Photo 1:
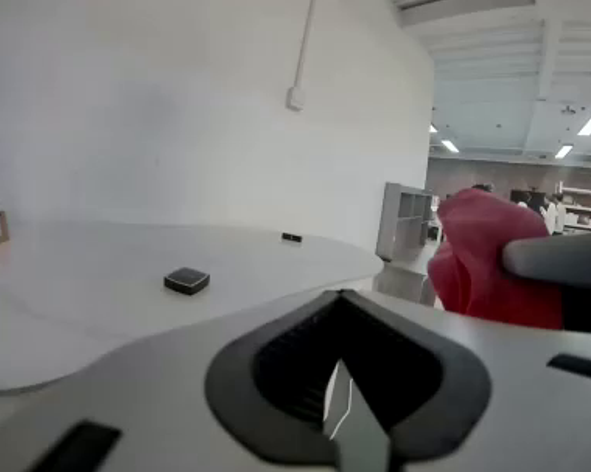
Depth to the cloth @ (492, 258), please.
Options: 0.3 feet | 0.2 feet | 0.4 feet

0.4 feet

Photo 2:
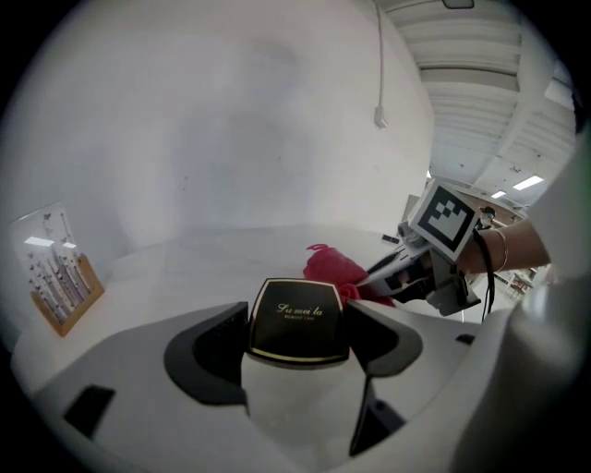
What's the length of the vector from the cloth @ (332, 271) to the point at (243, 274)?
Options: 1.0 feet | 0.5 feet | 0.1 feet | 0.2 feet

0.5 feet

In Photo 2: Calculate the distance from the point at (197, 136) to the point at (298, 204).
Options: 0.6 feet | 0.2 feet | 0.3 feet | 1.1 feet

1.1 feet

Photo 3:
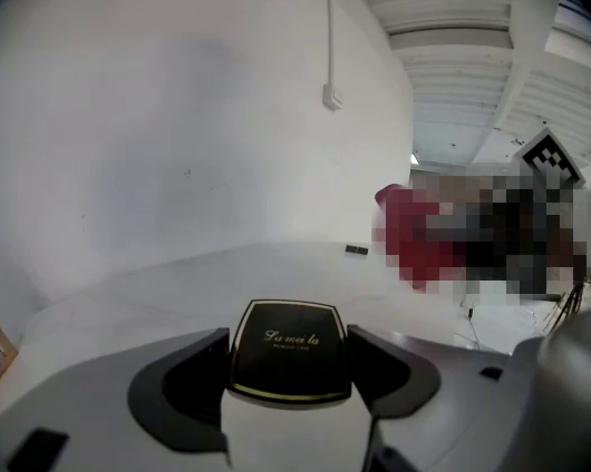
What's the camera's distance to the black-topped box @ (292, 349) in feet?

0.3 feet

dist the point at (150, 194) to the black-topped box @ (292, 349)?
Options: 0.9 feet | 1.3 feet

1.3 feet

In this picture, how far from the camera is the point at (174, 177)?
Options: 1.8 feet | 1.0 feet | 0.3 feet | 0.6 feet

1.0 feet

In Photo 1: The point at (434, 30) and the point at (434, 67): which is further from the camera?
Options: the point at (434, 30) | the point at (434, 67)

the point at (434, 67)

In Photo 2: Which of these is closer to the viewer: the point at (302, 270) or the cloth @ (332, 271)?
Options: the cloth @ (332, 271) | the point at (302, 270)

the cloth @ (332, 271)

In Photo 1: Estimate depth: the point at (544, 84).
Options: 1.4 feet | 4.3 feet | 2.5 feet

4.3 feet

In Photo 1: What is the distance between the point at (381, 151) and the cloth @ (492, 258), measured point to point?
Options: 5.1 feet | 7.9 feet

5.1 feet

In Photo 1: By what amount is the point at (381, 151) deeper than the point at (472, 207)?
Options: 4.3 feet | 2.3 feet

4.3 feet

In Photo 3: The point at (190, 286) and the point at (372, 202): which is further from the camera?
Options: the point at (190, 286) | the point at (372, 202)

the point at (372, 202)

